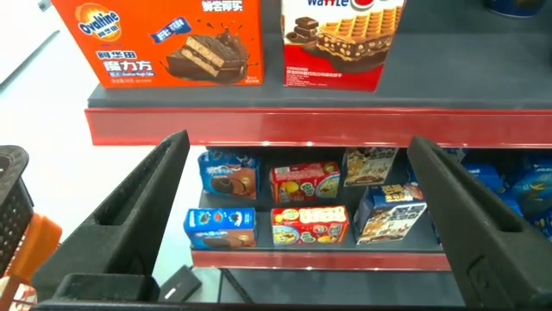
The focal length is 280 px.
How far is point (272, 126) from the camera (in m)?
0.29
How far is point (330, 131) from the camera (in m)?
0.29
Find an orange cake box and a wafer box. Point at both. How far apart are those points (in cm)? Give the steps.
Orange cake box: pixel (169, 43), depth ≈ 26.3 cm
Wafer box: pixel (338, 34), depth ≈ 25.0 cm
Gap across the image ≈ 15.5 cm
Depth gap = 26.3 − 25.0 = 1.3 cm
Distance = √(gap across the image² + depth gap²) = √(15.5² + 1.3²) = 15.6 cm
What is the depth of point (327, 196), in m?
0.65
